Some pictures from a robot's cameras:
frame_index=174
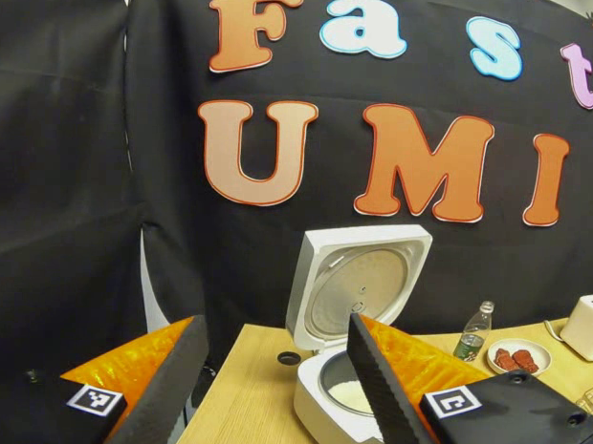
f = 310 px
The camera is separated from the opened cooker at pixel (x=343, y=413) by 34.5 cm.
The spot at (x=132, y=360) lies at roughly 9.9 cm from the camera.
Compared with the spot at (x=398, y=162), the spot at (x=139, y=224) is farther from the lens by 17.0 cm.
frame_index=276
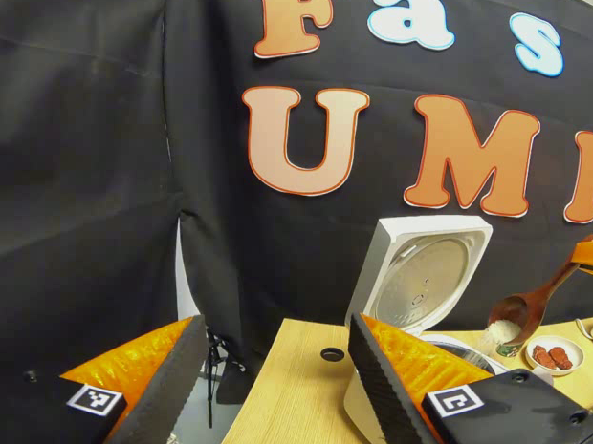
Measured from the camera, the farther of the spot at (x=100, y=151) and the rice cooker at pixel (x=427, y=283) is the spot at (x=100, y=151).
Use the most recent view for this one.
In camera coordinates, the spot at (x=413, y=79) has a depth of 65.0 cm.
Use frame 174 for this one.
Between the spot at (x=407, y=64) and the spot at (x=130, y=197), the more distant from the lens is the spot at (x=130, y=197).
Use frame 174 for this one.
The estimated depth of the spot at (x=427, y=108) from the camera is 68.8 cm.
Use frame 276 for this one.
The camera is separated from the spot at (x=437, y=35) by 59.9 cm.
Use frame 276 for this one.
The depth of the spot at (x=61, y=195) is 45.4 cm.
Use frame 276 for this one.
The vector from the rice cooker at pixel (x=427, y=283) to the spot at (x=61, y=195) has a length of 67.7 cm.
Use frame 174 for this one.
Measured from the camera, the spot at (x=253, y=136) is 78.0 cm away.
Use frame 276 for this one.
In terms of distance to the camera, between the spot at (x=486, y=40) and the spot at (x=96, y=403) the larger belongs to the spot at (x=486, y=40).
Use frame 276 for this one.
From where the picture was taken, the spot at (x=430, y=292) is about 46.4 cm away.
